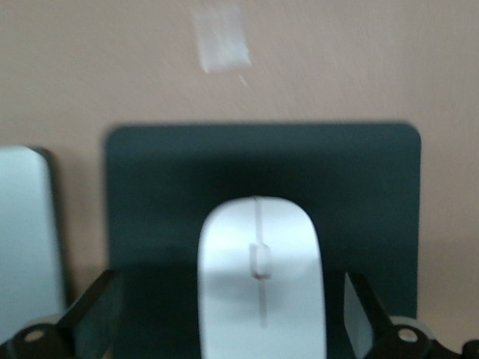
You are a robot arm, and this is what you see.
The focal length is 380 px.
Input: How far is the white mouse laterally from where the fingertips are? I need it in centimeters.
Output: right by 1.1
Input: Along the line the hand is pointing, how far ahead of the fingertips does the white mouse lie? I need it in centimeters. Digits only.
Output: 1.5
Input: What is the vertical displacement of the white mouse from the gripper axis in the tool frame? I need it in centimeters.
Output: down by 1.5
